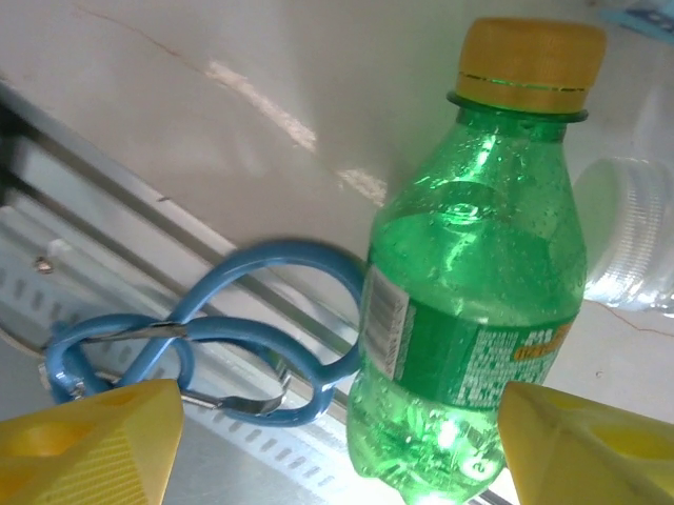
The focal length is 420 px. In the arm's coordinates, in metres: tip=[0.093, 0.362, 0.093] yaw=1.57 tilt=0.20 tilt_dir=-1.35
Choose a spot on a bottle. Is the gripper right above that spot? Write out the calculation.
Bottle: pixel (476, 281)
Spot straight below the gripper: (362, 313)
Gap right in the picture ~ 0.029 m
Gap up in the picture ~ 0.020 m
Picture right, in the arm's axes = (cos(yaw), sin(yaw)) = (cos(1.57), sin(1.57)) = (0.001, 1.000)
Picture up, in the arm's axes = (-sin(yaw), cos(yaw)) = (-1.000, 0.001)
Move = gap right * picture right + gap up * picture up = 0.029 * (0.001, 1.000) + 0.020 * (-1.000, 0.001) = (-0.020, 0.029) m
New position = tip + move = (0.093, 0.362) + (-0.020, 0.029) = (0.073, 0.391) m
Distance to move = sqrt((-0.020)**2 + 0.029**2) = 0.035 m
Lined up (within 0.02 m)? 0.035 >= 0.02, so no
